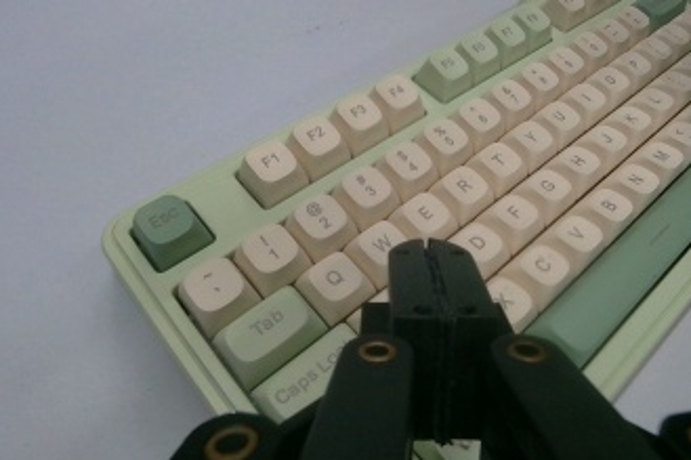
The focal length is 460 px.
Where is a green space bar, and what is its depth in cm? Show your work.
Location: (593, 307)
Edge pixels: (624, 235), (663, 273)
Size in the image = √((663 − 624)² + (273 − 235)²) = 54 px
Real size ≈ 1.7 cm
Depth = focal length × real size / size in the image = 460 × 1.7 / 54 = 14.5 cm
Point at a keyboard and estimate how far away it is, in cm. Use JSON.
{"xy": [566, 145], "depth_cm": 17.9}
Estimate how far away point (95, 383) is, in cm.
14.6
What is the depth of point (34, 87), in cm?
22.6
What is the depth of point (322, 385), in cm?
11.8
